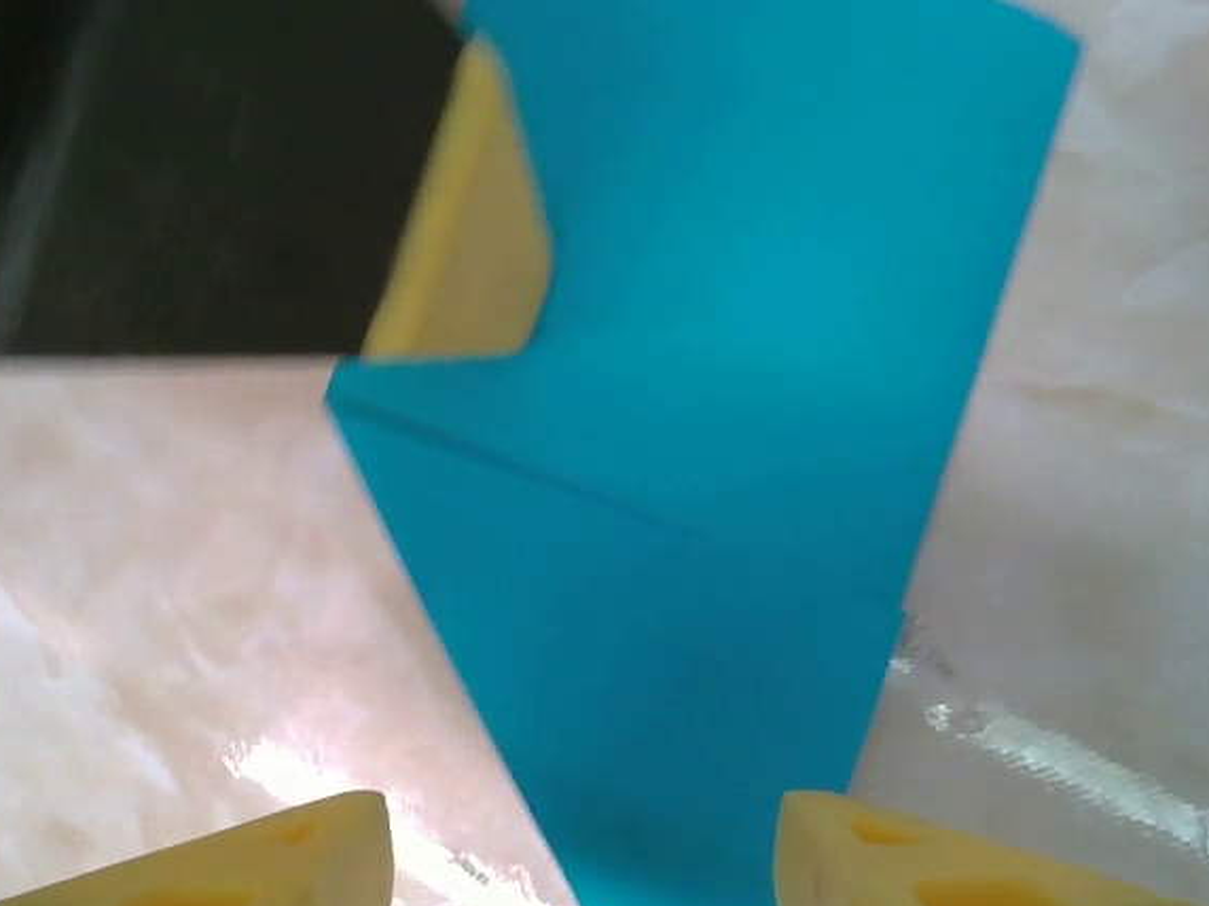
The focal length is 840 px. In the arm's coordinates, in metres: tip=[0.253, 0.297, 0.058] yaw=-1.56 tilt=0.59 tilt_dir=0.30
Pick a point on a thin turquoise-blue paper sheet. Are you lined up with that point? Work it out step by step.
Thin turquoise-blue paper sheet: at (657, 517)
Spot straight below the gripper: (640, 756)
Gap right in the picture ≈ 0.003 m
Gap up in the picture ≈ 0.041 m
Picture right, in the arm's axes = (cos(yaw), sin(yaw)) = (cos(-1.56), sin(-1.56)) = (0.011, -1.000)
Picture up, in the arm's axes = (-sin(yaw), cos(yaw)) = (1.000, 0.011)
Move = gap right × picture right + gap up × picture up = 0.003 × (0.011, -1.000) + 0.041 × (1.000, 0.011) = (0.041, -0.003) m
Target = tip + move = (0.253, 0.297) + (0.041, -0.003) = (0.294, 0.294) m
Length of the move = √(0.041² + (-0.003)²) = 0.041 m
Lined up (within 0.02 m)? 0.041 ≥ 0.02, so no
